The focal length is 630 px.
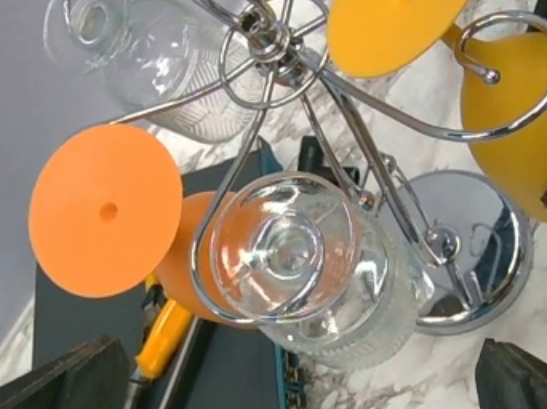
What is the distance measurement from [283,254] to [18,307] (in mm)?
623

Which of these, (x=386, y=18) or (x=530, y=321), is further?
(x=530, y=321)

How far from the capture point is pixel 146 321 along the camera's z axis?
60.3cm

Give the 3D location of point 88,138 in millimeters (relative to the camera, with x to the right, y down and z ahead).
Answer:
(-80, -28, 285)

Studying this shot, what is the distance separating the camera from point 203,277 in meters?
0.258

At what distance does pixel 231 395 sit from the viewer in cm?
54.6

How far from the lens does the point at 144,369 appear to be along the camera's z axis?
22.63 inches

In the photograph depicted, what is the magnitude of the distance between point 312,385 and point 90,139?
0.354 meters

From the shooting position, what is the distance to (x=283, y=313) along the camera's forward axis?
22.9cm

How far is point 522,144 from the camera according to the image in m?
0.285

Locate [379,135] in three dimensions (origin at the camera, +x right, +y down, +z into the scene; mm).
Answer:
(105, -67, 620)

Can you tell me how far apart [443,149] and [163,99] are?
31.7cm

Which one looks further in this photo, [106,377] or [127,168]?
[127,168]

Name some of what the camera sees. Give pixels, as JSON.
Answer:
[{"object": "orange glass", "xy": [106, 208]}, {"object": "clear ribbed glass", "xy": [291, 269]}]

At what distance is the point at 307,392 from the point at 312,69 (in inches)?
14.21

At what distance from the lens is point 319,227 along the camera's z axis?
23.4 centimetres

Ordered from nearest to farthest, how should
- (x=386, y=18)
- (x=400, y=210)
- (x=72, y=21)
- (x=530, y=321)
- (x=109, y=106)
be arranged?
(x=386, y=18), (x=72, y=21), (x=400, y=210), (x=530, y=321), (x=109, y=106)

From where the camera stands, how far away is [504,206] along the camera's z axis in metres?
0.520
